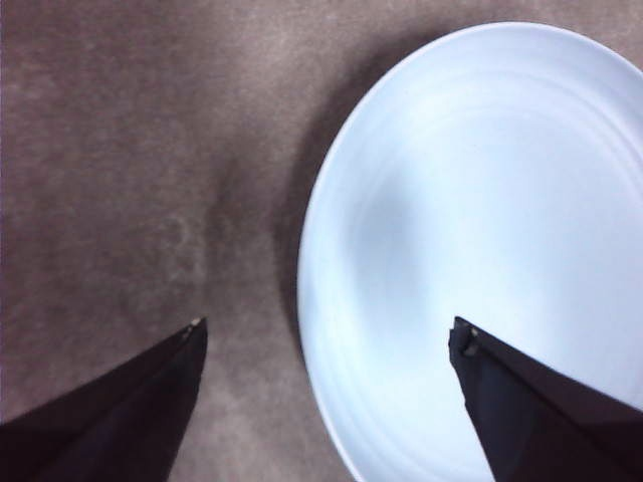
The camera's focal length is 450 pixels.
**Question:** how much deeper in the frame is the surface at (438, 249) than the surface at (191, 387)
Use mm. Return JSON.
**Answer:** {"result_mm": 65}

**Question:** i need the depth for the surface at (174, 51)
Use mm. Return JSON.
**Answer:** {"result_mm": 163}

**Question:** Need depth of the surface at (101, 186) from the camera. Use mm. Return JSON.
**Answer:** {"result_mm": 151}

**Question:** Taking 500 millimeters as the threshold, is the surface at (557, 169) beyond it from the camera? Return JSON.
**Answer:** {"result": false}

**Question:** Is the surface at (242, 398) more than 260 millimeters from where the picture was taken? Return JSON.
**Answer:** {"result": false}

